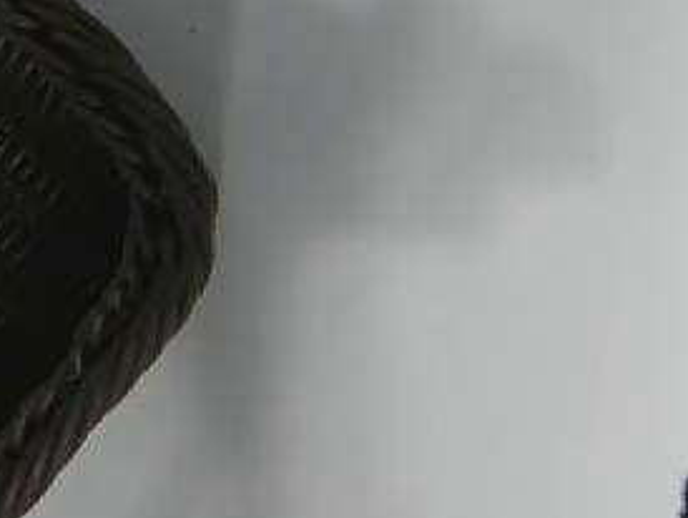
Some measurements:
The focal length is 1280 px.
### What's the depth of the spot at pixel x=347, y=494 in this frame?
about 32.6 centimetres

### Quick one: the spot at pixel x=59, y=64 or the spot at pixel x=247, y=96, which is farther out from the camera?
the spot at pixel x=247, y=96

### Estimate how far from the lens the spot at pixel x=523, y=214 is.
about 31.9 centimetres

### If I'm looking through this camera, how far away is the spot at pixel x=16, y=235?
about 35.5 centimetres

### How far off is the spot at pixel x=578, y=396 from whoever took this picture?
about 31.2 centimetres

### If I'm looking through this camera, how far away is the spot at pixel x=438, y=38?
about 32.8 centimetres

